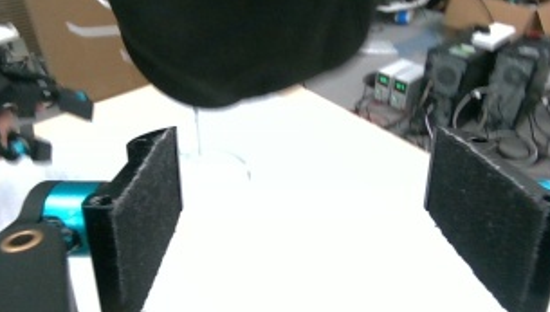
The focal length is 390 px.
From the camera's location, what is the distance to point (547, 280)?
0.234 ft

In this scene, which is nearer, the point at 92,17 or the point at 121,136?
the point at 121,136

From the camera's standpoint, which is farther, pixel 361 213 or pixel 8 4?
pixel 8 4

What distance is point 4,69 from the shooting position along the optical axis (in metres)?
0.39

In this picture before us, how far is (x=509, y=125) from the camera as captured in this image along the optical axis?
1639mm

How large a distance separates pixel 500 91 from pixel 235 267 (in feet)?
5.17

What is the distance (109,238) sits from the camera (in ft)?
0.21

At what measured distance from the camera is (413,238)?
418mm

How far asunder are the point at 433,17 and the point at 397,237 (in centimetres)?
286.9

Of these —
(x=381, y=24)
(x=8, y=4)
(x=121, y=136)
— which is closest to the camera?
(x=121, y=136)

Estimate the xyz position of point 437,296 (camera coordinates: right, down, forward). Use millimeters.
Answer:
(147, 127, 365)

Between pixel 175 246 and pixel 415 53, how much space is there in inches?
89.11

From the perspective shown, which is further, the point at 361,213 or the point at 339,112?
the point at 339,112

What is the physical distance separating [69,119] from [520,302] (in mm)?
681

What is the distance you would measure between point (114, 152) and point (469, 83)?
1.44 meters

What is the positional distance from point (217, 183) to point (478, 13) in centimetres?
237.3

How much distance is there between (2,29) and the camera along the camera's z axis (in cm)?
37.0

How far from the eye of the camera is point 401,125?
1.78 metres

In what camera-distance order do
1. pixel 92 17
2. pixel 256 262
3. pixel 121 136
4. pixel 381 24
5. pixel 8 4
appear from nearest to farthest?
pixel 256 262 → pixel 121 136 → pixel 92 17 → pixel 8 4 → pixel 381 24

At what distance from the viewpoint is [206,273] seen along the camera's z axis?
38.9 centimetres

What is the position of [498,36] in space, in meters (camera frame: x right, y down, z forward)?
(0.886, -0.472, 1.552)

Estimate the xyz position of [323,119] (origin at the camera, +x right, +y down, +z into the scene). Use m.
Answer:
(0.075, -0.056, 0.610)

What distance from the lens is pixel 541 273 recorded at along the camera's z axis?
2.78 inches
